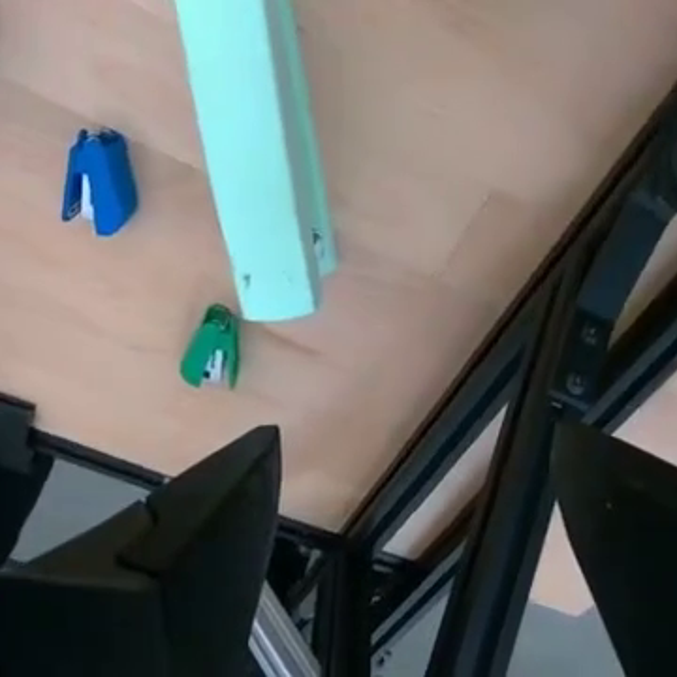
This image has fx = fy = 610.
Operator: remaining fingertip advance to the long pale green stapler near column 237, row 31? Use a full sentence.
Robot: The approach depth from the fingertips to the long pale green stapler near column 237, row 31 is about 0.101 meters.
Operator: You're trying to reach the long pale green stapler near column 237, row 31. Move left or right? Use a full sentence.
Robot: The long pale green stapler near column 237, row 31 is positioned to the gripper's left.
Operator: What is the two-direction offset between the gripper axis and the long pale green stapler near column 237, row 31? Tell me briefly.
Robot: Go 0.045 meters to the left and 0.078 meters up.
